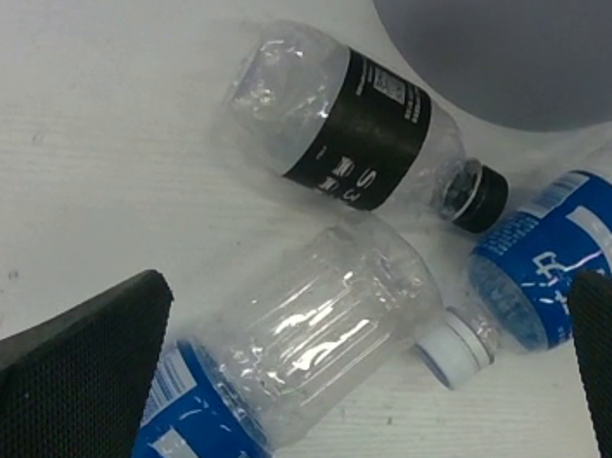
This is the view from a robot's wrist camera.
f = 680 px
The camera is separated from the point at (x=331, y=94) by 0.268 metres.
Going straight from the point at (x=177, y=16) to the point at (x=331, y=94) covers 0.104 metres.
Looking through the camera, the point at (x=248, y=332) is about 0.268 metres away.
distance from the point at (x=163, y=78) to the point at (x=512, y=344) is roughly 0.216 metres
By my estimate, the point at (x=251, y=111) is 0.271 metres from the camera.
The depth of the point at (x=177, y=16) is 0.327 metres.
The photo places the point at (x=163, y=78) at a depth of 0.324 metres.
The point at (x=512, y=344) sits 0.338 metres from the camera.
